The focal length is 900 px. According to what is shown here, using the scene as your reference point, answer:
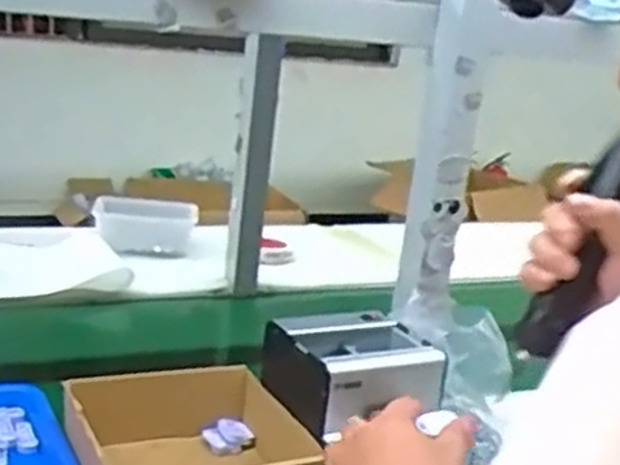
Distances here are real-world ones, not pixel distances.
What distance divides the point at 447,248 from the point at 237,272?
496 mm

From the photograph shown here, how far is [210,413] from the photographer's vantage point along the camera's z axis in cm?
89.1

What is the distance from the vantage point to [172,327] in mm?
1334

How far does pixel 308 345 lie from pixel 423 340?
0.109 m

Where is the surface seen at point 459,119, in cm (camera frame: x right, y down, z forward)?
(14.9, -11.2, 91.9)

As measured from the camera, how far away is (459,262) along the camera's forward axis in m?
0.975

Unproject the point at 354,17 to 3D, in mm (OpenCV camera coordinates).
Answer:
(43, -205, 889)

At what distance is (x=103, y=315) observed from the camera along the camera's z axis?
1.297m

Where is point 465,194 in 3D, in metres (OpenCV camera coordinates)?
(0.158, -0.037, 0.928)

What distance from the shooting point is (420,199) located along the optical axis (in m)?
0.916

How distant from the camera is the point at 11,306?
1.227m

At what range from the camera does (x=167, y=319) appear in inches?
52.64

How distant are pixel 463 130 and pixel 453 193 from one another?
65mm

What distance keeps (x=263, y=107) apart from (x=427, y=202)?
1.161ft

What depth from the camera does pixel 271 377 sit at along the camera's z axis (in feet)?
2.890

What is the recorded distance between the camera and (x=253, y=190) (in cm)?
132.8
